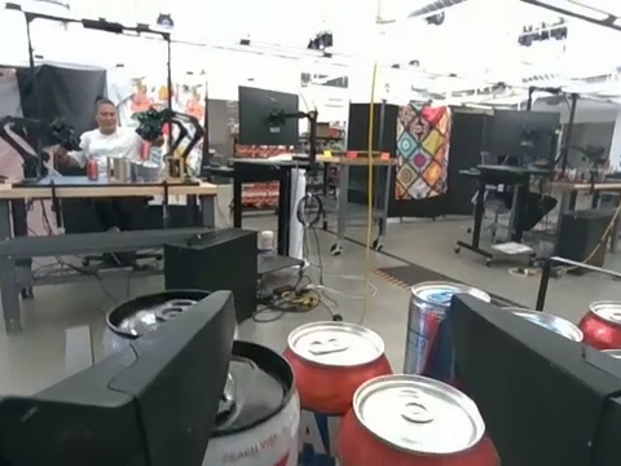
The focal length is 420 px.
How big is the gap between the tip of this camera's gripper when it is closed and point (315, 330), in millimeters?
143

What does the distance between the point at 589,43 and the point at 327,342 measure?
19.204ft

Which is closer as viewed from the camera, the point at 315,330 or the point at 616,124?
the point at 315,330

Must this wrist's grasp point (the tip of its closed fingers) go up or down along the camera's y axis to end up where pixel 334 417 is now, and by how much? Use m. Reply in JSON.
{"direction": "down", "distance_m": 0.072}

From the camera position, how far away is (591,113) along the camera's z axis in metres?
4.773

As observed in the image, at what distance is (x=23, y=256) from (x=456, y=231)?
4522mm

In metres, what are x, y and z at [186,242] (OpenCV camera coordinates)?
(-0.696, 0.055, 2.348)

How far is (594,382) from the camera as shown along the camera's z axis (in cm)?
6.2

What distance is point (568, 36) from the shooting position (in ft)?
15.609

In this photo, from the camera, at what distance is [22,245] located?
2.297m

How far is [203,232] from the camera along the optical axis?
266.1cm

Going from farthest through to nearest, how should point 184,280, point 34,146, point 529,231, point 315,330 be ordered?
point 529,231, point 34,146, point 184,280, point 315,330

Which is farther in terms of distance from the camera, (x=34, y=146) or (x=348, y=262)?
(x=348, y=262)

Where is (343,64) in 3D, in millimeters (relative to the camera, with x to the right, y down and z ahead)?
(390, -2008, 4999)

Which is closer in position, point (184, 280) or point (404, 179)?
point (184, 280)

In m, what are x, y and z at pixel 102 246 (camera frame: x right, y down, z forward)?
(-1.233, 0.081, 2.459)

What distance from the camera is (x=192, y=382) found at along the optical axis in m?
0.075

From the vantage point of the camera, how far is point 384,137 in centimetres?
540.1

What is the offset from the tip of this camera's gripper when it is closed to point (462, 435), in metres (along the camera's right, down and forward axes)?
(0.050, 0.058, 0.052)

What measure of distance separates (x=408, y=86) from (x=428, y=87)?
0.256 meters

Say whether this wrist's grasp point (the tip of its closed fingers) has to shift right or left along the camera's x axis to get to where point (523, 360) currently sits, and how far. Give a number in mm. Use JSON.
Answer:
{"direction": "right", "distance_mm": 30}

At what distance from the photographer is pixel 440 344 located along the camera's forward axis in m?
0.271

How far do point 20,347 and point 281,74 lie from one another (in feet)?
12.490

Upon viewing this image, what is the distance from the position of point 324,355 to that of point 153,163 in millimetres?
2686

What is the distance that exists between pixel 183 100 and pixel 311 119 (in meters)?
1.473

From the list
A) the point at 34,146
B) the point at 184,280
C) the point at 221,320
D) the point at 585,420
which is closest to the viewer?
the point at 585,420

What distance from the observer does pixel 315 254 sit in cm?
414.4
